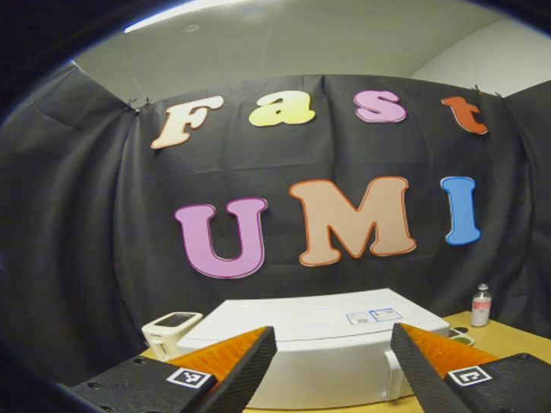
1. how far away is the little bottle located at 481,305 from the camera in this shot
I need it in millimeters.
442 millimeters
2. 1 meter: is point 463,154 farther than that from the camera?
No
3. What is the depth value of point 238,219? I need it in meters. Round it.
0.70 meters
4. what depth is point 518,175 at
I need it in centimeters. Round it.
55 centimeters
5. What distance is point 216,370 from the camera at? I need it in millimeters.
79 millimeters
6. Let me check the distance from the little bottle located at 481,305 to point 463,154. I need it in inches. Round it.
23 inches
